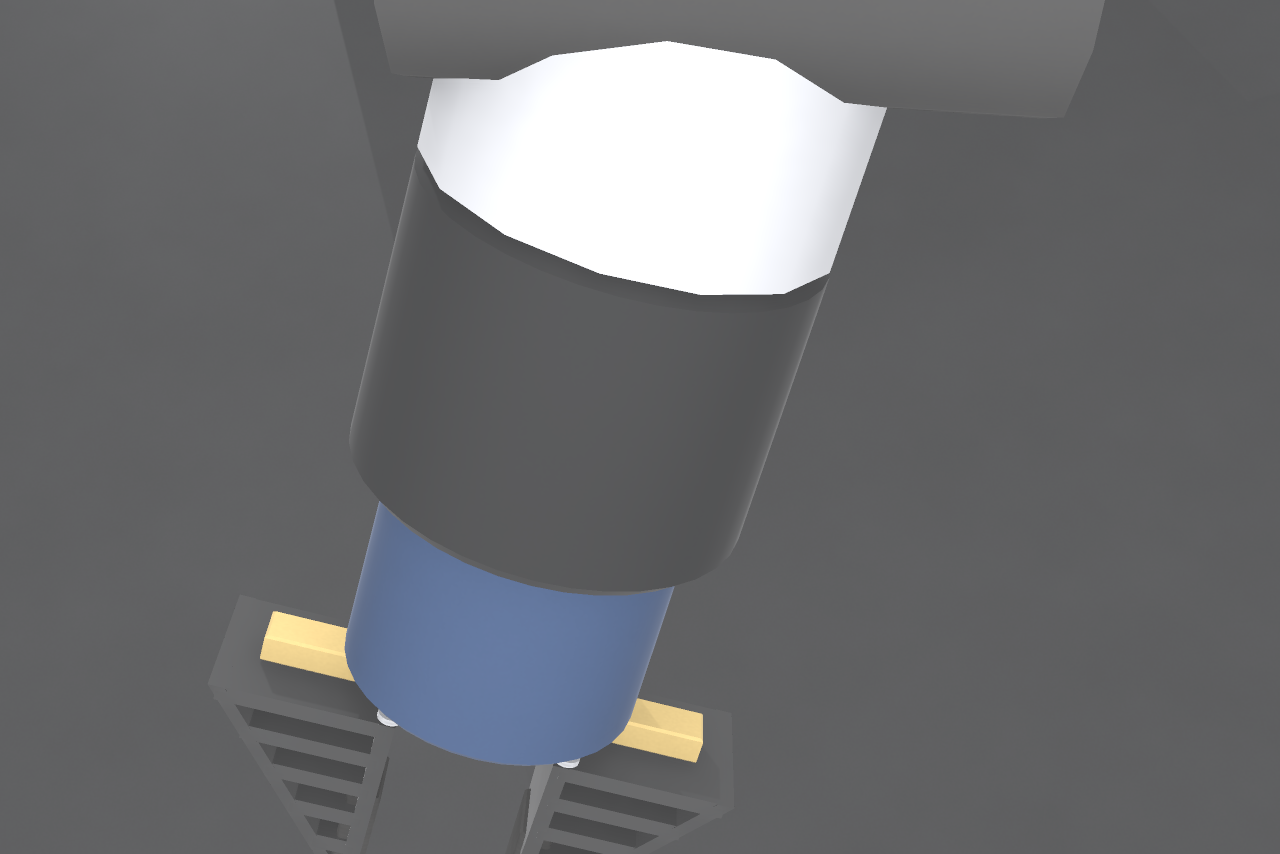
Estimate the camera's range to the spot at 45,527. Report lengths in inches.
=> 28.3
At what distance from the camera does the spot at 872,91 appear? Report lengths in inches.
=> 12.4
Distance from camera: which is greater, the spot at 652,717 or the spot at 904,653?
=> spot at 904,653
Distance of the spot at 450,557 from the lens? Report lengths in inches.
=> 14.3
